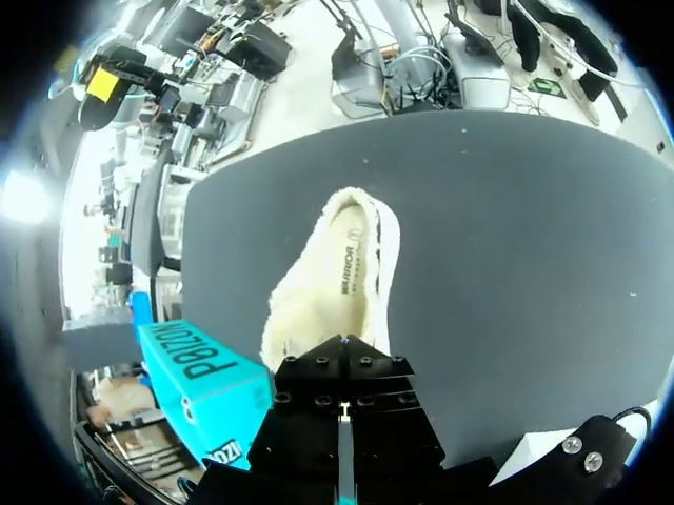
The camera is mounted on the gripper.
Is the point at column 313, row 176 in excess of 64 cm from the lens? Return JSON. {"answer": false}
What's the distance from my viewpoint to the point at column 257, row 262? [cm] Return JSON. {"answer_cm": 34.2}
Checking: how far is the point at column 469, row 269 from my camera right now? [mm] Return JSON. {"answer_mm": 198}
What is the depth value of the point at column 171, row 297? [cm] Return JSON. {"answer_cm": 126.1}
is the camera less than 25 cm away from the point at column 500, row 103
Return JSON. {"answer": false}
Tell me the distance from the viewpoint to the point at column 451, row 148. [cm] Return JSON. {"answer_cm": 20.5}
